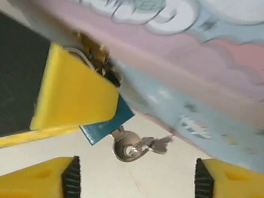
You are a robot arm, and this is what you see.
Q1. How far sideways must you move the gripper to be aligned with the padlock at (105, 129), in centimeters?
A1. 1.5 centimeters left.

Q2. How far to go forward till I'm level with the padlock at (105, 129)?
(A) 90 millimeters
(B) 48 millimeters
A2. B

